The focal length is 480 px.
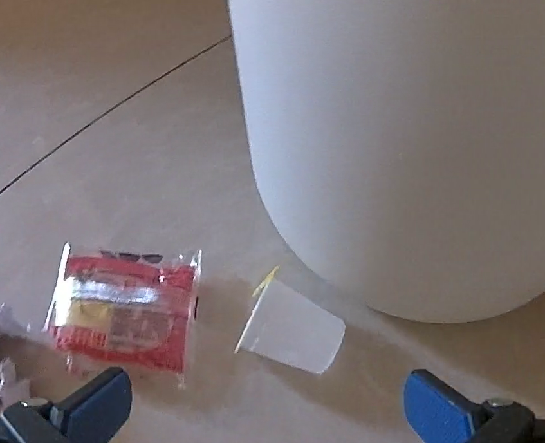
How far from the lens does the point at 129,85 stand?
1.187ft

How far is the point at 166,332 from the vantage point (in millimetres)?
220

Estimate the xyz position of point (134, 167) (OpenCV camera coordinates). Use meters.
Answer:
(-0.090, -0.036, 0.303)

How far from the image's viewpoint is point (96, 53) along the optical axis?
387 millimetres

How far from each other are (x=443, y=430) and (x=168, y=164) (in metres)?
0.243

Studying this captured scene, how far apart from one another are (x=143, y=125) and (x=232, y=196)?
0.291ft

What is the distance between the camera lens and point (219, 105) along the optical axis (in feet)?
1.090

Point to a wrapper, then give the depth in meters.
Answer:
(127, 312), 0.219 meters

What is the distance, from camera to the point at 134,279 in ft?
0.746

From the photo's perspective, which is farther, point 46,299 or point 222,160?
point 222,160

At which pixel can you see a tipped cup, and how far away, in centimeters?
(297, 331), 23.0 centimeters

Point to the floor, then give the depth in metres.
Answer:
[17,100], 0.354 metres

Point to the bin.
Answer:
[500, 55]

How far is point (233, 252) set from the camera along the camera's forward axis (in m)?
0.270

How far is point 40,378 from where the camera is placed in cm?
22.3

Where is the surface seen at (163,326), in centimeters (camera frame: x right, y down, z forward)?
(-5.2, 4.9, 22.0)

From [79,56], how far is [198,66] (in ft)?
0.398

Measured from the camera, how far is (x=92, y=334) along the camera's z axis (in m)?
0.215

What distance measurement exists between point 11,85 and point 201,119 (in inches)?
7.57
